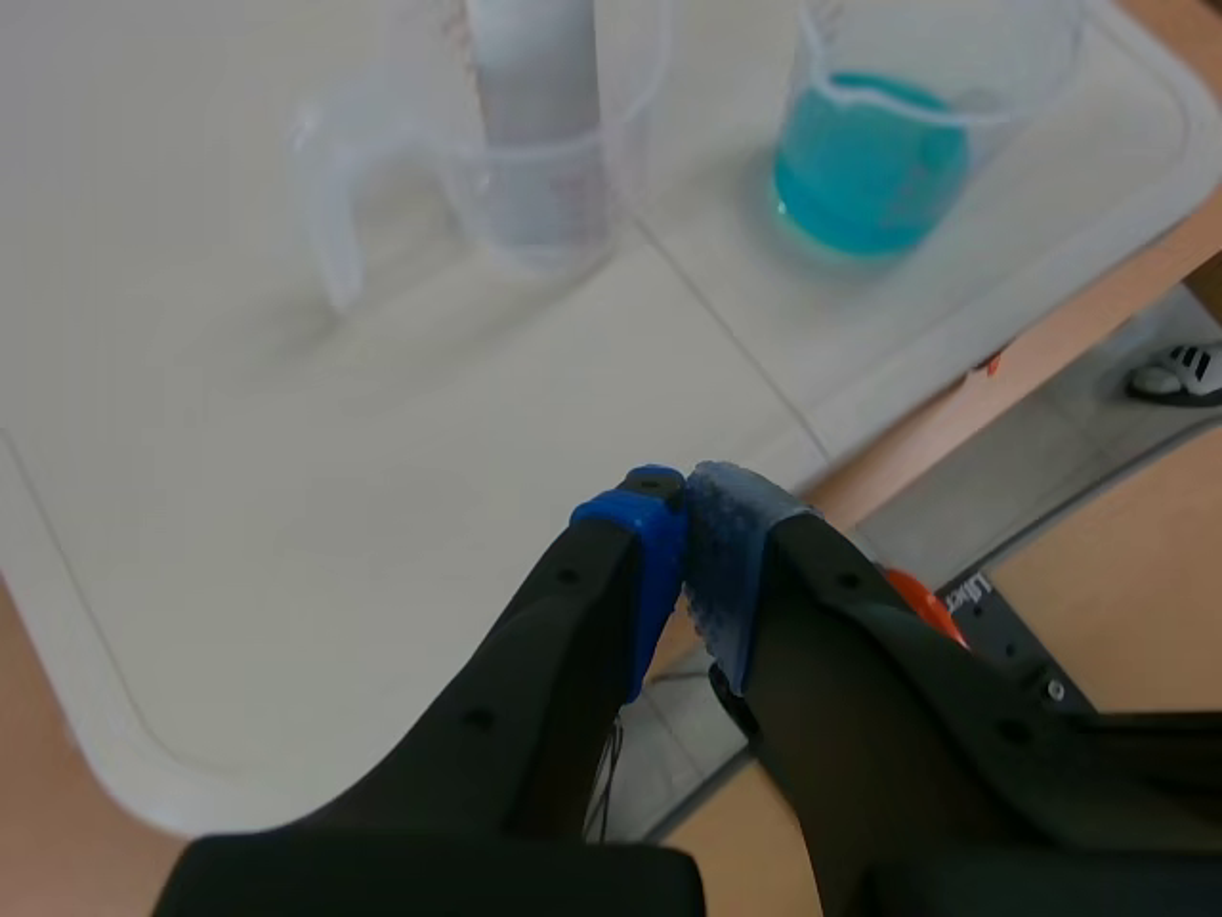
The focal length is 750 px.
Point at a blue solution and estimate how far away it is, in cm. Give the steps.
Location: (871, 176)
Endpoints: (778, 157), (952, 202)
Size in the image = sqrt((952 - 778)^2 + (202 - 157)^2) = 180 px
Real size: about 6.9 cm
Depth = focal length * real size / size in the image = 750 * 6.9 / 180 = 28.8 cm
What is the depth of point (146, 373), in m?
0.289
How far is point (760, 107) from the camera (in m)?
0.340
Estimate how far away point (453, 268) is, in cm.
30.9
